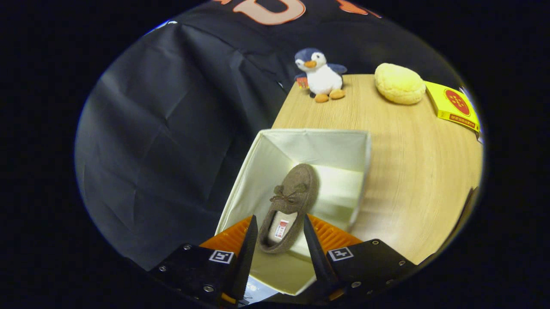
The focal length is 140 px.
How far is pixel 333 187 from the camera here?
0.964ft

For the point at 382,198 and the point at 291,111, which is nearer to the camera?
the point at 382,198

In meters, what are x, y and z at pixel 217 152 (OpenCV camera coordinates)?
(-0.345, -0.049, 0.739)

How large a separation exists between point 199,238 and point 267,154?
74.8 cm

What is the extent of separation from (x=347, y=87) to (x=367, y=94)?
8.6cm

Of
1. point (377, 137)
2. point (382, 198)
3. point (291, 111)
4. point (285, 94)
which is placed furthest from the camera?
point (285, 94)

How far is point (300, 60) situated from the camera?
309 millimetres

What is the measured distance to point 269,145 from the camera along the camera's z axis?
0.906 ft

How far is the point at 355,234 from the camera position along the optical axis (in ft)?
0.747

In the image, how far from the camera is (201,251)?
2.56 inches

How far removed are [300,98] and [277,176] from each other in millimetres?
380

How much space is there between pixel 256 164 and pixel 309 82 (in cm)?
35.8

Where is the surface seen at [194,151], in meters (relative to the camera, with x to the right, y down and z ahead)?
(-0.438, -0.050, 0.631)

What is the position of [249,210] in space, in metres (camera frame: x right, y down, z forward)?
(-0.058, 0.111, 0.251)

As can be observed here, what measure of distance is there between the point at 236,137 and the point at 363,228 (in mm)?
820

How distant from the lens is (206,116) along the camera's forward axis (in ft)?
2.186

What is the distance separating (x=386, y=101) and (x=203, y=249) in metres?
0.516

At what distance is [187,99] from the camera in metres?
0.558

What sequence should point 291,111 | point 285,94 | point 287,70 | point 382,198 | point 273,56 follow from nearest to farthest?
point 382,198
point 291,111
point 273,56
point 287,70
point 285,94

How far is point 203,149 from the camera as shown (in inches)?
26.42

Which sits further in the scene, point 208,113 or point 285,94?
point 285,94

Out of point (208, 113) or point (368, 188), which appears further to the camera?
point (208, 113)

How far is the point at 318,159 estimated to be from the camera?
0.961 feet
